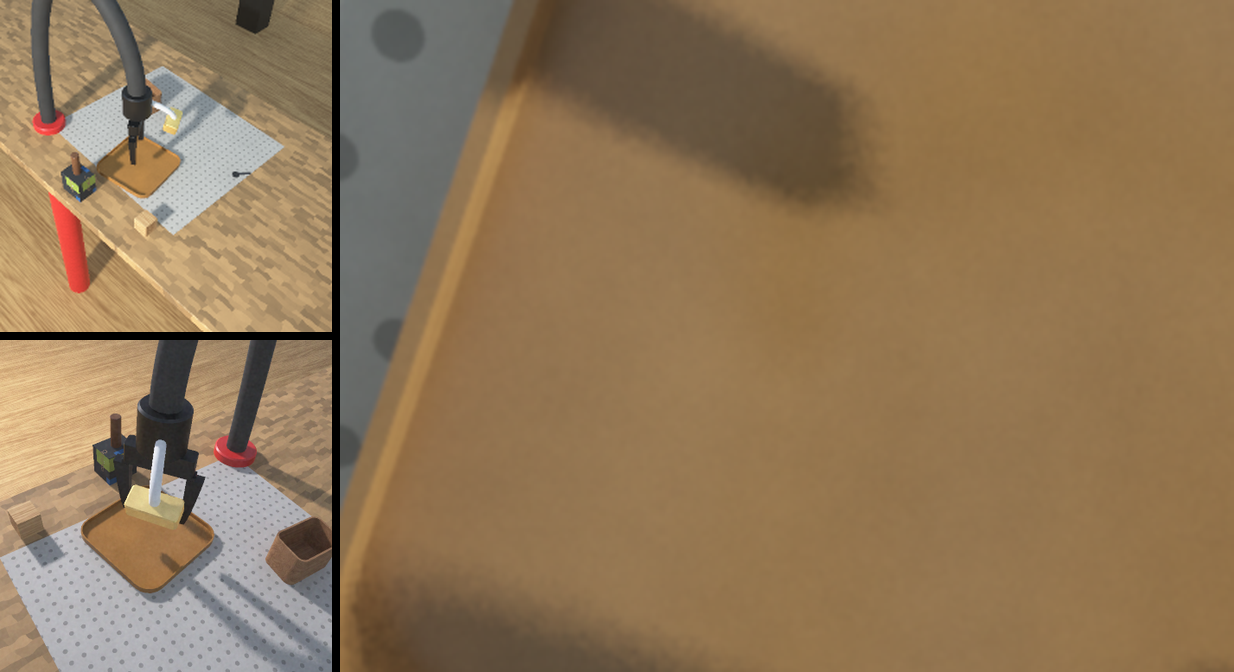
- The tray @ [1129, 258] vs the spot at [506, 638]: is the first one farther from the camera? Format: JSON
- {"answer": false}
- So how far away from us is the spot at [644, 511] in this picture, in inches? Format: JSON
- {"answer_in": 6.4}
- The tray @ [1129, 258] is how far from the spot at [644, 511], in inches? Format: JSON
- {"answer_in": 2.7}
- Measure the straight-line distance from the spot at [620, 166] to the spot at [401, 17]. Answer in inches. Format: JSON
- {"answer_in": 1.2}
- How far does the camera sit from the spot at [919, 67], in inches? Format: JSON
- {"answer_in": 5.3}
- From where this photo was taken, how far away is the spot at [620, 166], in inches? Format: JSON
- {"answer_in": 5.6}
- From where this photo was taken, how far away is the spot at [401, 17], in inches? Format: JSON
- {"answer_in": 5.6}
